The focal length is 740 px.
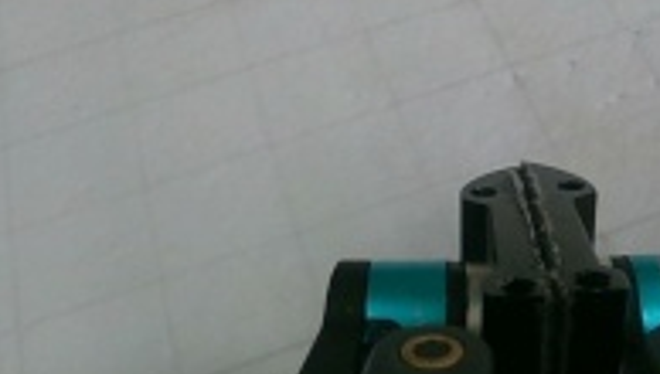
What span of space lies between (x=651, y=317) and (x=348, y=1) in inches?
4.09

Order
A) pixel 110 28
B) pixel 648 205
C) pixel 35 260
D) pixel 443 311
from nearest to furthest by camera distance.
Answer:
pixel 443 311
pixel 648 205
pixel 35 260
pixel 110 28

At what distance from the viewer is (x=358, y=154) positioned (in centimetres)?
13.4

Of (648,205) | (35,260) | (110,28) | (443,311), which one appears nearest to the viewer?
(443,311)

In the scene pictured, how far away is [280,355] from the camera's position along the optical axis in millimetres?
117

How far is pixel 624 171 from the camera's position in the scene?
12.0 cm

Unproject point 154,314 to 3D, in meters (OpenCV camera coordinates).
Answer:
(-0.028, 0.021, 0.126)

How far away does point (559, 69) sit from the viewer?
134 millimetres

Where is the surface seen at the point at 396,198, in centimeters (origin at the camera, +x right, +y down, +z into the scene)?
(1.2, 0.2, 12.7)

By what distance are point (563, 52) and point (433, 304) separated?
3.12 inches

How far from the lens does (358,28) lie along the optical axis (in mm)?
150

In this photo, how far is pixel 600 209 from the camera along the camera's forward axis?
117 millimetres

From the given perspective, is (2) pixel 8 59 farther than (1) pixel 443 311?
Yes

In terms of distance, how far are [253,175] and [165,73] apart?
0.03m

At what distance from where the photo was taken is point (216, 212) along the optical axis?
134mm

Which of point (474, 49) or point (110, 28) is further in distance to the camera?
point (110, 28)

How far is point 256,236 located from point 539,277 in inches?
2.63

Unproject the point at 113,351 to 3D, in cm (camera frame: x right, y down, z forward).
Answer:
(-3.4, 2.7, 12.4)

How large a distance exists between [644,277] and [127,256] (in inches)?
3.57

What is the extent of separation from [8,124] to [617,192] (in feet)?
0.38

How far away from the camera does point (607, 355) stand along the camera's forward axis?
69 mm

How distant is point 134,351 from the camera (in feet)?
0.40
